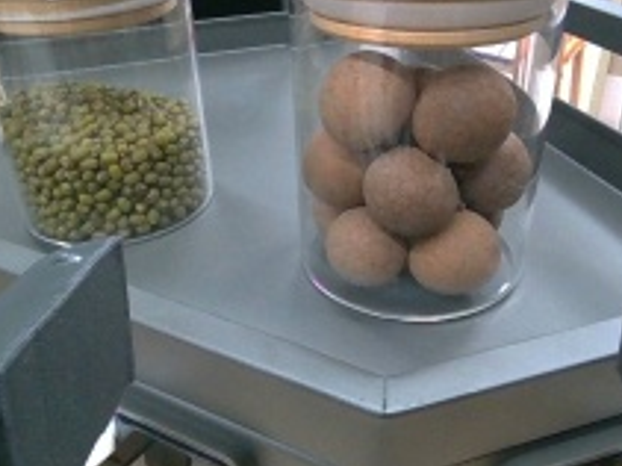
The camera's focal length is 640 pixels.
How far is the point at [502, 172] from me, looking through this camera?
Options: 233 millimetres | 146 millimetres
146 millimetres
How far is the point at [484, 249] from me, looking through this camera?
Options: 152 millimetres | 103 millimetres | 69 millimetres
152 millimetres
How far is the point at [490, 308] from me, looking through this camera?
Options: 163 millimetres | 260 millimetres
163 millimetres
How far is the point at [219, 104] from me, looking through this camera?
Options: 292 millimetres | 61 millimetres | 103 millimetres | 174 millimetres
292 millimetres
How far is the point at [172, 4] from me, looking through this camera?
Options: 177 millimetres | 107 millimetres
177 millimetres
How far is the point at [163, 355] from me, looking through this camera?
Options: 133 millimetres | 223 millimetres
133 millimetres
